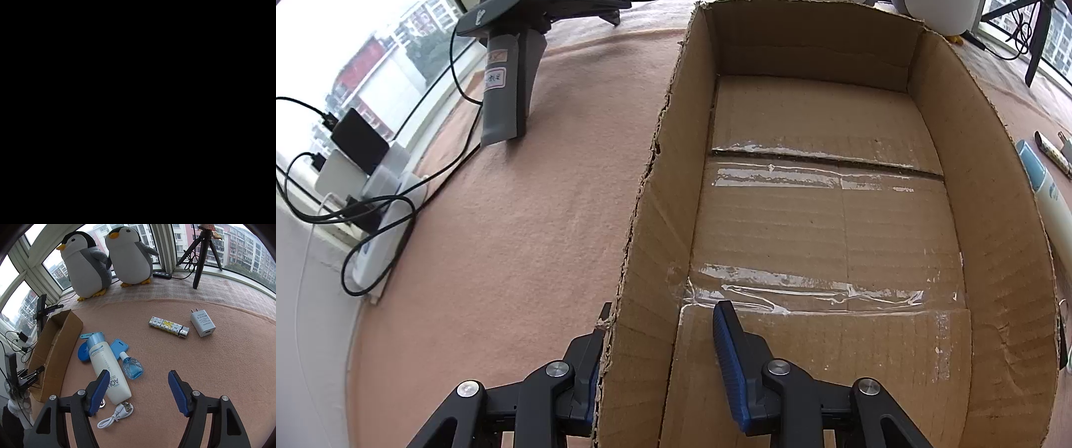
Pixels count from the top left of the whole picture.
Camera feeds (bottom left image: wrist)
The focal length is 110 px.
What's the depth of point (119,319) in this frame? Measure in m. Return JSON.
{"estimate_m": 0.259}
whats closer to the camera point (64,313) or the blue tag at (118,347)
Return JSON.
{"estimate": "blue tag at (118,347)"}
Given point (94,365) and point (69,361), return the one farther from the camera. Return JSON.
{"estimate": "point (69,361)"}
Identify the one closer to the camera: point (135,285) or point (211,383). Return JSON.
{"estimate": "point (211,383)"}
Using depth, how far is the blue tag at (118,347) from point (94,365)? Measure in m. Return JSON.
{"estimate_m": 0.062}
From the camera, how far is point (99,274)? Measure in m. Return JSON.
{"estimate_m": 0.293}
